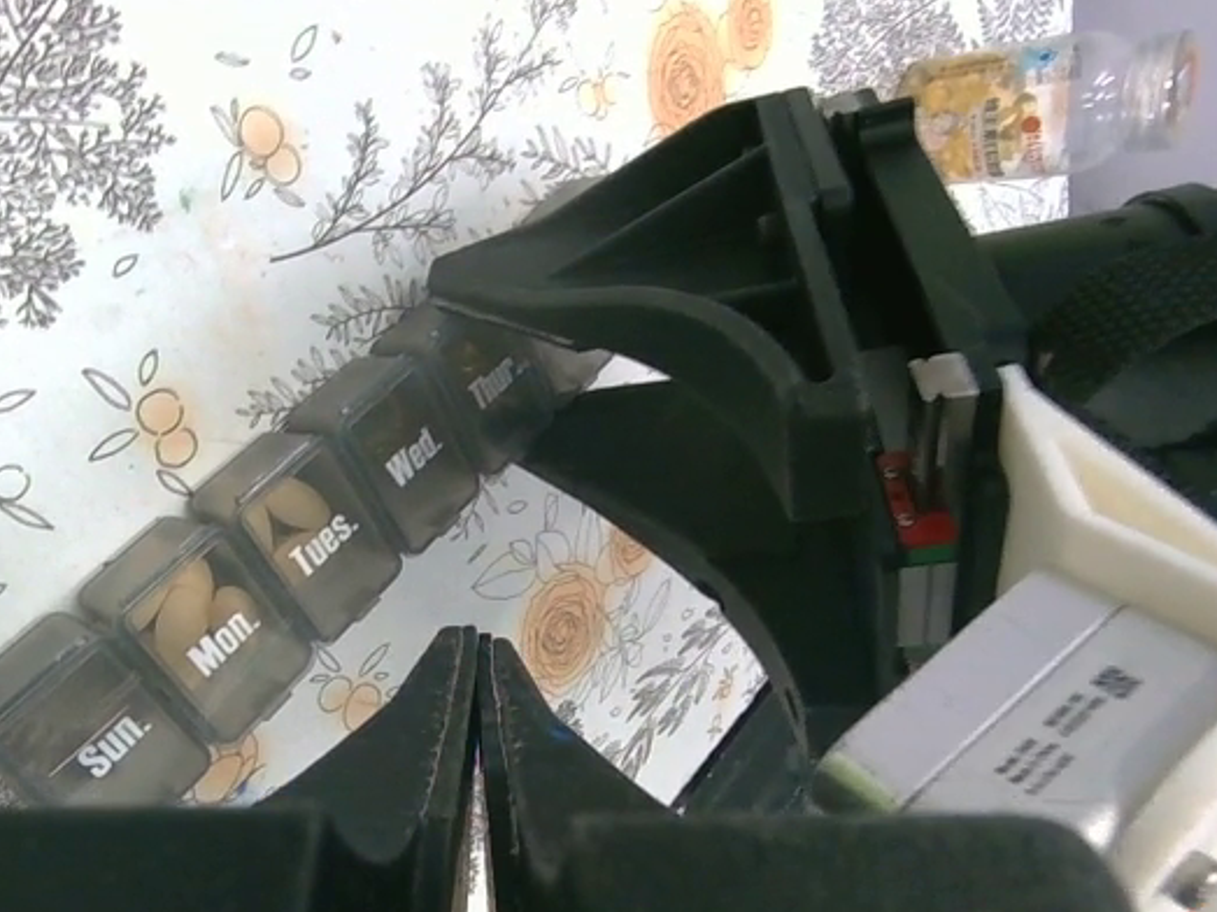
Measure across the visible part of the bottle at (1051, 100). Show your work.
Physical size ≈ 5.0 cm
Endpoints: (1041, 41), (1064, 172)
Size in pixels = √((1064 - 1041)² + (172 - 41)²) = 133 px
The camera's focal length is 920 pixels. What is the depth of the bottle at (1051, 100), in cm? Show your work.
Distance = focal length × physical size / size in pixels = 920 × 5.0 / 133 = 34.6 cm
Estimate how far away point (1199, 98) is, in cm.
51.9
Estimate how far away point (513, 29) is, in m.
0.226
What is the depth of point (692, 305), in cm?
14.3
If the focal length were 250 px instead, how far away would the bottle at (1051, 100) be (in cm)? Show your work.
Distance = focal length × physical size / size in pixels = 250 × 5.0 / 133 = 9.4 cm
